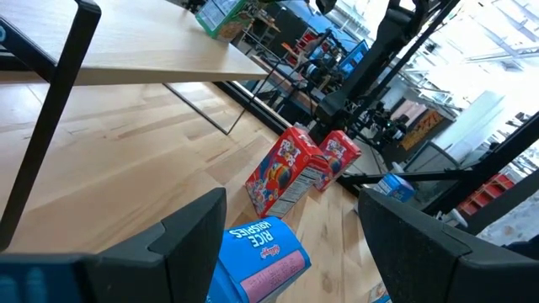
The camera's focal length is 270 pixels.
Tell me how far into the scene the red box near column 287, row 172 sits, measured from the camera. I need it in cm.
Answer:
about 37.8 cm
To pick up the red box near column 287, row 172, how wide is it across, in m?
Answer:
about 0.080 m
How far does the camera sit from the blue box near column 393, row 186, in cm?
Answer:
about 60.0 cm
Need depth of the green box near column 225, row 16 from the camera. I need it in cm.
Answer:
about 41.4 cm
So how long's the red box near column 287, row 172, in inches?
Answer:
about 5.0 in
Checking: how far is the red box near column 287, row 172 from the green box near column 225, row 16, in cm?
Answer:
about 25.6 cm
